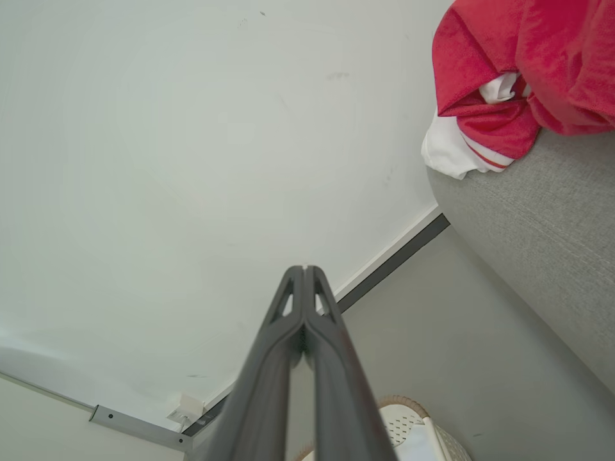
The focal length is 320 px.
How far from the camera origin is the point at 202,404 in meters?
1.005

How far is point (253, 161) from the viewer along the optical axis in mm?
652

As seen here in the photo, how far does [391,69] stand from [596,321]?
21.02 inches

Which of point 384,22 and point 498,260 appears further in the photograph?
point 384,22

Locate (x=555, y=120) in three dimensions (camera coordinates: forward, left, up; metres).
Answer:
(0.215, -0.170, 0.075)

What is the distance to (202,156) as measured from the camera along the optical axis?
64.0 cm

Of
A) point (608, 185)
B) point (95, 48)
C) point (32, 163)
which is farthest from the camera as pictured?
point (32, 163)

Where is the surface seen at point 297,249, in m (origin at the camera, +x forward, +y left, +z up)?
(0.759, 0.026, -0.046)

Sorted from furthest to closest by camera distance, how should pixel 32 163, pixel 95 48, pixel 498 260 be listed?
pixel 32 163
pixel 95 48
pixel 498 260

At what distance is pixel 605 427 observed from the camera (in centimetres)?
34.6

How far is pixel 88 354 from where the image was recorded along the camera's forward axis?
0.879m

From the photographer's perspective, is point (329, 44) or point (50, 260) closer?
point (329, 44)

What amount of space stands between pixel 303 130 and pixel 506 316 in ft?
1.655

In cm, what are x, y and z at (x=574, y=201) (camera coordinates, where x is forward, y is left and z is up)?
(21.0, -18.2, 2.0)

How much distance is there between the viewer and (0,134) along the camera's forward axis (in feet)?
1.928

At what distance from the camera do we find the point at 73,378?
926mm

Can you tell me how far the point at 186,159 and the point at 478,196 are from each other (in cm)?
54.0

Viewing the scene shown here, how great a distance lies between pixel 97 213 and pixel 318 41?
0.569 metres

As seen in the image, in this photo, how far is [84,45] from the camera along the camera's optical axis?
1.763ft

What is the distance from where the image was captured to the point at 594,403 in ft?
1.215

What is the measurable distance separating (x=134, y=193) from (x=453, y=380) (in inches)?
28.51

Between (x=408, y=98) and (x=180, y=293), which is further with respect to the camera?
(x=180, y=293)

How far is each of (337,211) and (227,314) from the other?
41.1 centimetres
